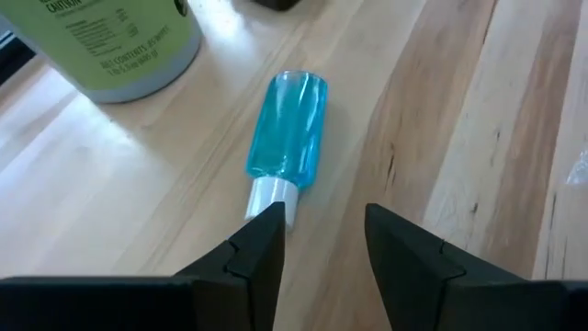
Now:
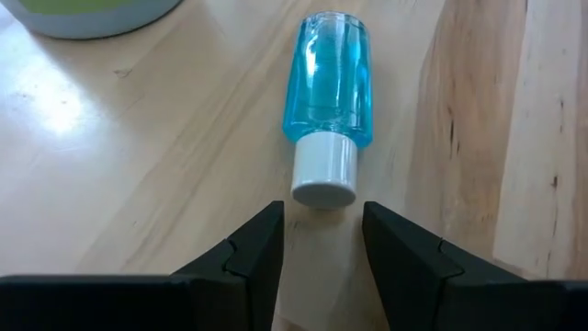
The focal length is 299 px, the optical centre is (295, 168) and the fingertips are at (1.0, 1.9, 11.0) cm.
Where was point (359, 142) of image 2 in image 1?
[301, 182]
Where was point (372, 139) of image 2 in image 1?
[314, 179]
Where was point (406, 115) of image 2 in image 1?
[353, 152]
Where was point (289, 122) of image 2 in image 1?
[250, 167]
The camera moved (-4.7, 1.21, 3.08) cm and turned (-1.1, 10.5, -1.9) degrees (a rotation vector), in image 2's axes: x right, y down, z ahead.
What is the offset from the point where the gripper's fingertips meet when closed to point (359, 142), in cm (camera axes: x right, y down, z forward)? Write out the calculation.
Same point in image 1: (301, 182)
Lens distortion: small
Corrected for the turn = (301, 182) rotated by (1.1, -10.5, 1.9) degrees = (245, 176)
Disparity in x = 245 - 359 = -114 px
Pixels from centre = 245 - 295 = -50 px
Depth = (focal length * move right - pixels from centre * move ahead) / disparity = (299 * (-4.7) - (-50) * 3.08) / (-114) = (-1405.3 - (-154)) / (-114) = -1251.3 / (-114) = 11.0 cm
Right of the camera = (x - centre x) * depth / focal length = (359 - 295) * 11.0 / 299 = 2.4 cm
Down from the camera = (y - centre y) * depth / focal length = (142 - 168) * 11.0 / 299 = -1.0 cm
Offset = (right, down, depth) - fingertips = (2.4, -1.0, 11.0) - (1.0, 1.9, 11.0) = (1.4, -2.9, 0.0) cm
Between the fingers? no
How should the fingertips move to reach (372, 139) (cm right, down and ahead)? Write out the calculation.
Same point in image 1: (314, 179)
Lens distortion: small
Corrected for the turn = (314, 179) rotated by (1.1, -10.5, 1.9) degrees = (259, 173)
Disparity in x = 259 - 372 = -113 px
Pixels from centre = 259 - 295 = -36 px
Depth = (focal length * move right - pixels from centre * move ahead) / disparity = (299 * (-4.7) - (-36) * 3.08) / (-113) = (-1405.3 - (-110.88)) / (-113) = -1294.42 / (-113) = 11.5 cm
Right of the camera = (x - centre x) * depth / focal length = (372 - 295) * 11.5 / 299 = 3.0 cm
Down from the camera = (y - centre y) * depth / focal length = (139 - 168) * 11.5 / 299 = -1.1 cm
Offset = (right, down, depth) - fingertips = (3.0, -1.1, 11.5) - (1.0, 1.9, 11.0) = (2.0, -3.0, 0.5) cm
Between the fingers? no
